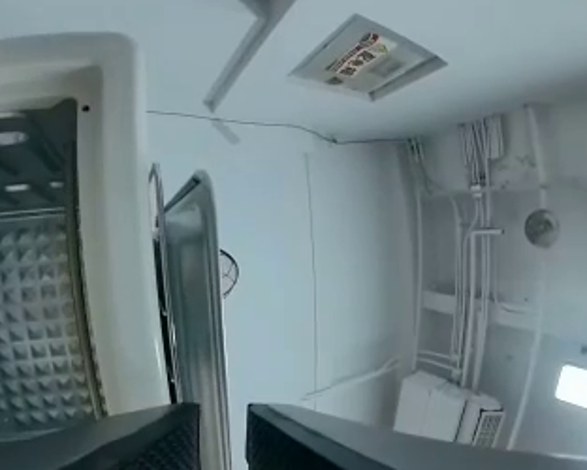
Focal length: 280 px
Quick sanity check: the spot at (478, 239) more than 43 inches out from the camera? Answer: yes
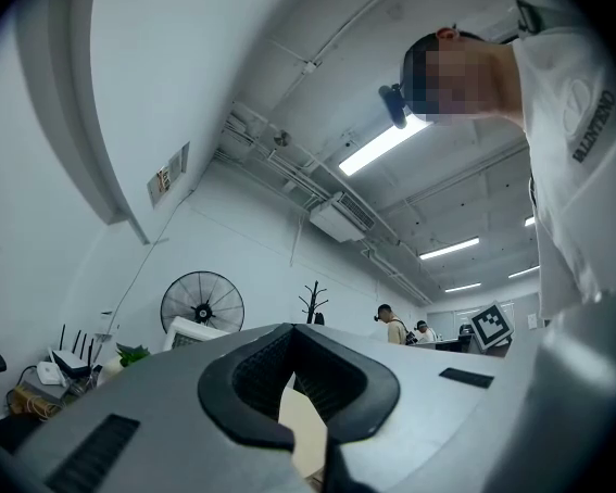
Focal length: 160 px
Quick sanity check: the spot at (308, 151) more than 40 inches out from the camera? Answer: yes
